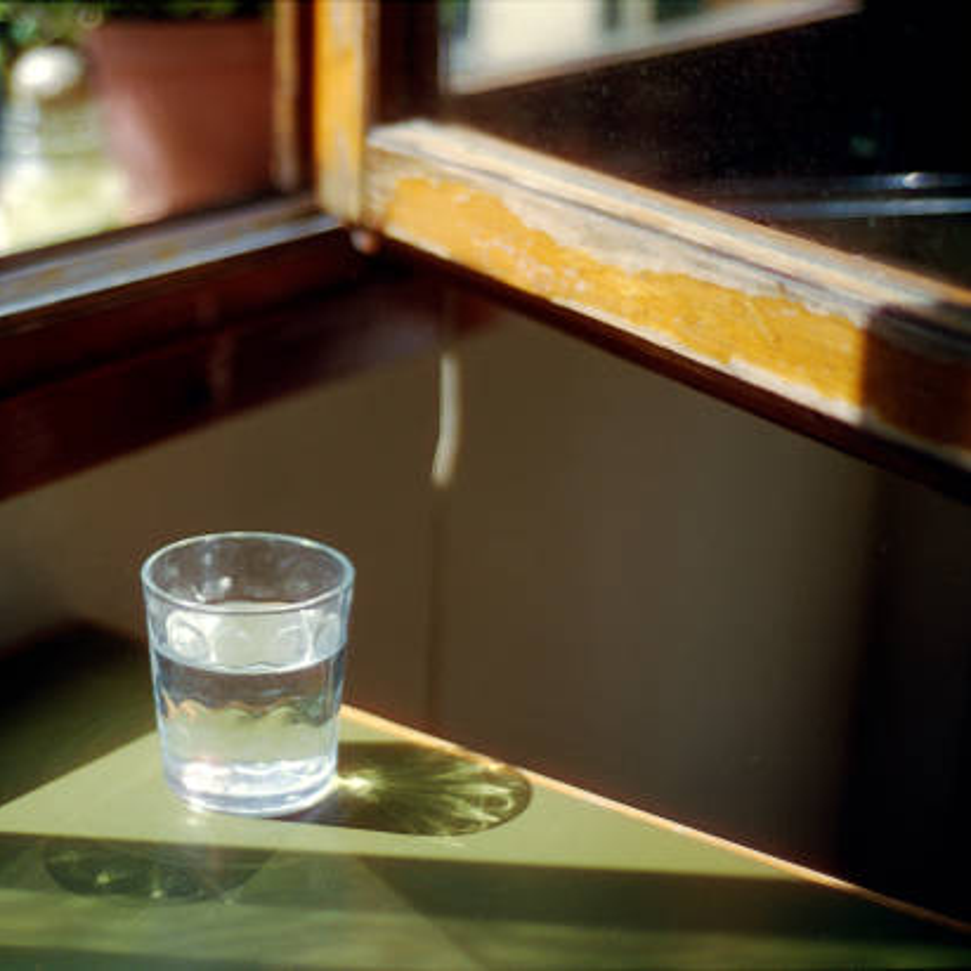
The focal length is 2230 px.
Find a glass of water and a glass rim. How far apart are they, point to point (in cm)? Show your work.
Glass of water: pixel (249, 667), depth ≈ 79.7 cm
Glass rim: pixel (249, 605), depth ≈ 85.3 cm
Offset in the image plane ≈ 1.9 cm
Depth offset = 85.3 − 79.7 = 5.6 cm
Straight-line distance = √(offset in the image plane² + depth offset²) = √(1.9² + 5.6²) = 5.9 cm
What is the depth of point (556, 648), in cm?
127.3
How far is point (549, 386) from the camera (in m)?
1.24
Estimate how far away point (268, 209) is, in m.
1.03
